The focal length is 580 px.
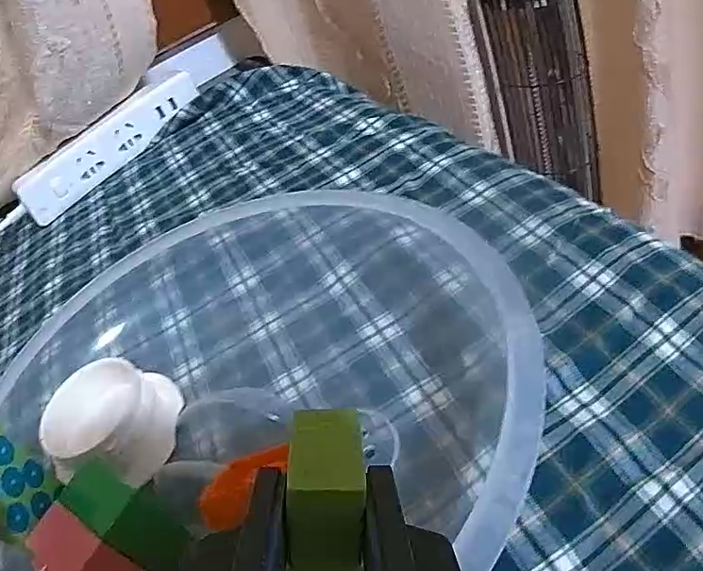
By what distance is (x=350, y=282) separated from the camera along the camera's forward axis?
249mm

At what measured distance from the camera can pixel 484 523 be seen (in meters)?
0.118

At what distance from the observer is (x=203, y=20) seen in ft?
1.827

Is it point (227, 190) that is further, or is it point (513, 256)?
point (227, 190)

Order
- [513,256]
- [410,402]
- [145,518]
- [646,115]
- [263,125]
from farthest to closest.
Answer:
[646,115] > [263,125] > [513,256] > [410,402] > [145,518]

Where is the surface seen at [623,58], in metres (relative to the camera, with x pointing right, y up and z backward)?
(0.377, 0.320, -0.704)

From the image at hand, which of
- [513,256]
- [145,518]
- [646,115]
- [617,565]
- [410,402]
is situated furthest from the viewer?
[646,115]

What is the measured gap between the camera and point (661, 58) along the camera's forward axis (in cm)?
67.4

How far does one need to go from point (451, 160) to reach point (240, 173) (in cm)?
14.7

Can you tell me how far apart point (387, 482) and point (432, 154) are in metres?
0.224

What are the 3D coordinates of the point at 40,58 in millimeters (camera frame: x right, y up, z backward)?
(-237, 181, -379)

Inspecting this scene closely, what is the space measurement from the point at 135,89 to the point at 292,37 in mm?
170

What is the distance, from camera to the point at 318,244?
0.893 feet

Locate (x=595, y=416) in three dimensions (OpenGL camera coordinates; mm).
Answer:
(75, -39, -163)

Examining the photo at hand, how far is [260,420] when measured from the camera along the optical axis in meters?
0.207

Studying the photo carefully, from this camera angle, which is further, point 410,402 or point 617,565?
point 410,402

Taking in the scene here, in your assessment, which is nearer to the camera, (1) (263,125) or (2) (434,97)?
(1) (263,125)

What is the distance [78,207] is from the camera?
1.477 ft

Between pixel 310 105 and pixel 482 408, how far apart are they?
0.310 metres

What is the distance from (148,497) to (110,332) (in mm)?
124

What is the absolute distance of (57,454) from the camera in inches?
7.64

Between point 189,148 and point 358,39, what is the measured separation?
220 millimetres

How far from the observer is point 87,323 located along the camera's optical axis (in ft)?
0.842
